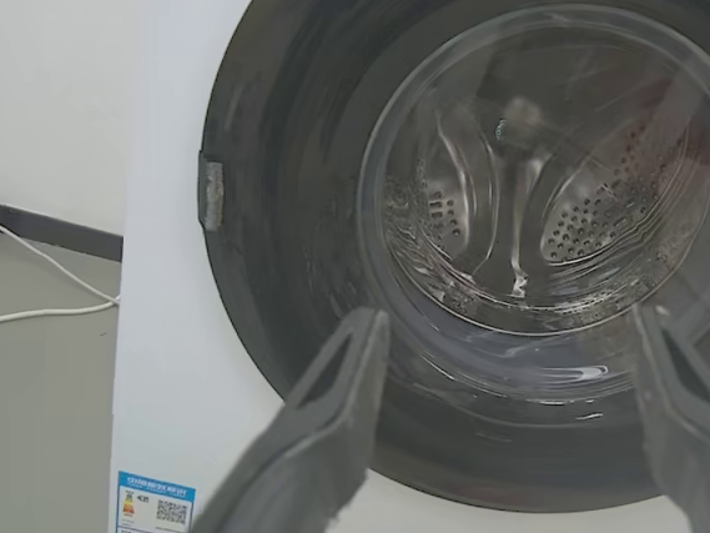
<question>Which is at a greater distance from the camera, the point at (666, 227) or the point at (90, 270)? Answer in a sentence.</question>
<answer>Looking at the point at (666, 227) and the point at (90, 270), the one further back is the point at (90, 270).</answer>
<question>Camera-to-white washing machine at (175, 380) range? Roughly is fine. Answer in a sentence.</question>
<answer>The distance from the camera to the white washing machine at (175, 380) is 55 cm.</answer>
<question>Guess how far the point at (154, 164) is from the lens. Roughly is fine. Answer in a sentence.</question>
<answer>In camera coordinates, the point at (154, 164) has a depth of 47 cm.</answer>
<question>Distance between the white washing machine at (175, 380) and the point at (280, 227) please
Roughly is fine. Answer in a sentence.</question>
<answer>The white washing machine at (175, 380) and the point at (280, 227) are 18 cm apart.</answer>
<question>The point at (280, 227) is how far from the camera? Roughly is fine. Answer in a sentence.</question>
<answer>Looking through the camera, the point at (280, 227) is about 45 cm away.</answer>
